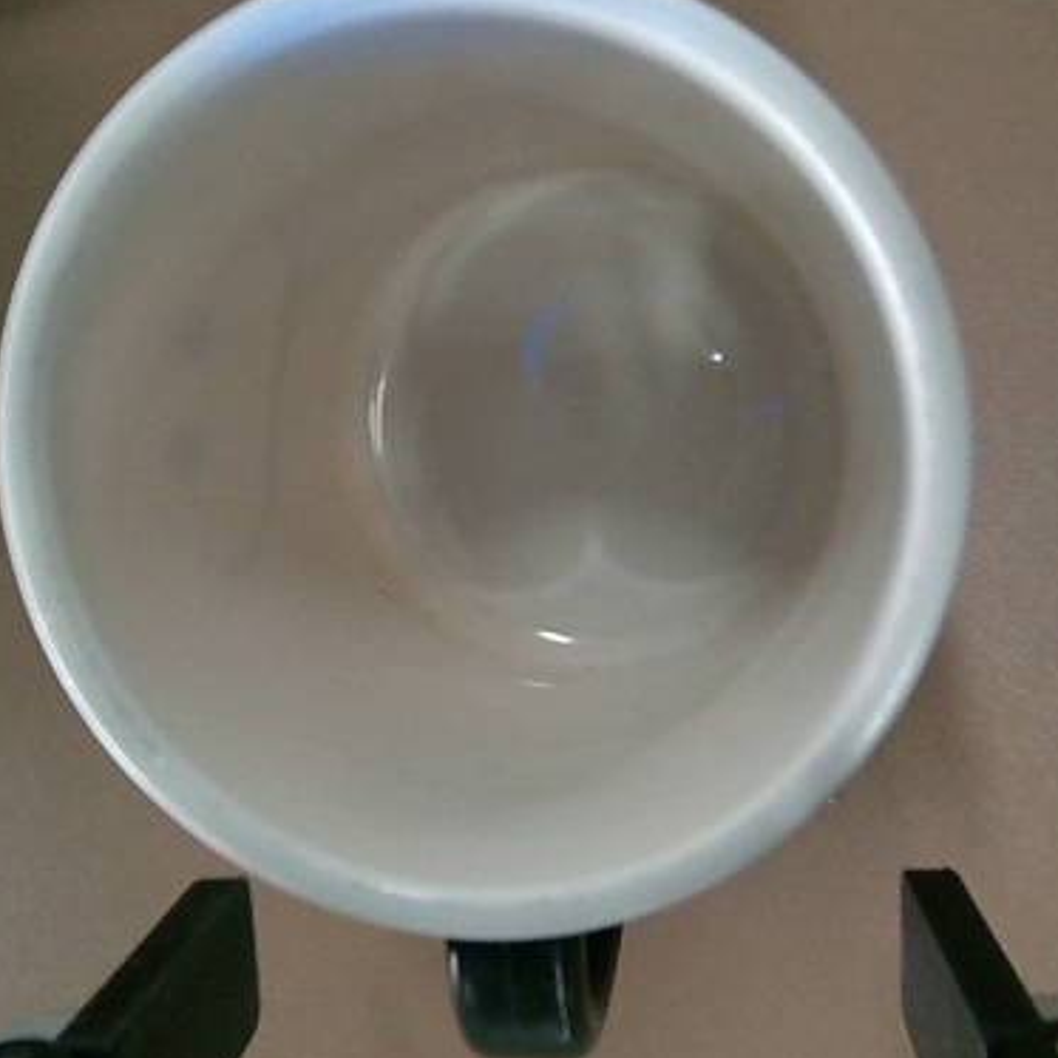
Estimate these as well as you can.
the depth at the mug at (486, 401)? roughly 19.2 cm
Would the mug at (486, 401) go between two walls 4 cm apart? no
